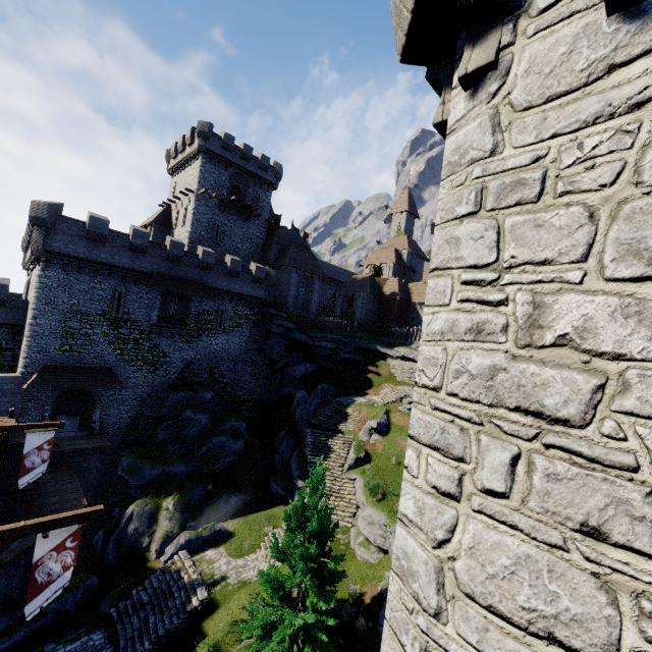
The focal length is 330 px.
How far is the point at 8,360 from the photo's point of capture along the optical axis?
2677 cm

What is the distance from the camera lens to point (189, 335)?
1246 inches

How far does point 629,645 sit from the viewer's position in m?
1.76

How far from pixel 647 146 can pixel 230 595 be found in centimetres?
2271

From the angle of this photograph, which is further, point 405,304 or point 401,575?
point 405,304

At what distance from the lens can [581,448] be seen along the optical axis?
6.57 feet

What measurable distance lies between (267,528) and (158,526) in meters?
8.25

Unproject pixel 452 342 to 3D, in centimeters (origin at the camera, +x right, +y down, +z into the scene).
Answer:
(104, 14, 267)

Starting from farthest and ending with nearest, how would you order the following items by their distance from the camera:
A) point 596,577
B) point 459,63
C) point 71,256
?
1. point 71,256
2. point 459,63
3. point 596,577

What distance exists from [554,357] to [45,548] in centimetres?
1419

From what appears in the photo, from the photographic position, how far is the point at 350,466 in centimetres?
2527

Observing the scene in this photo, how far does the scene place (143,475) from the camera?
993 inches

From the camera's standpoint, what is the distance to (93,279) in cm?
2633

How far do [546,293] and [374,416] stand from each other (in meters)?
27.5

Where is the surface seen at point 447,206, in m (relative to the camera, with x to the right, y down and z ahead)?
(1.11, -1.09, 2.98)

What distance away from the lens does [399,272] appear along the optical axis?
51812 millimetres

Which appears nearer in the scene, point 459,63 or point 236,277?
point 459,63

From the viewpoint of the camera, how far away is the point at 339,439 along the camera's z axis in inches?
1126

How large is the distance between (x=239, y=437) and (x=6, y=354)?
66.3 feet

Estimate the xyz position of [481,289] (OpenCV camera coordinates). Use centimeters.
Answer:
(122, -28, 255)

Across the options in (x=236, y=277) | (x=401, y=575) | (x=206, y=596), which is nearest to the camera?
(x=401, y=575)

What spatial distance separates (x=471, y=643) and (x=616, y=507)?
1416 millimetres

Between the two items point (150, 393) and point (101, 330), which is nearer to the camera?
point (101, 330)
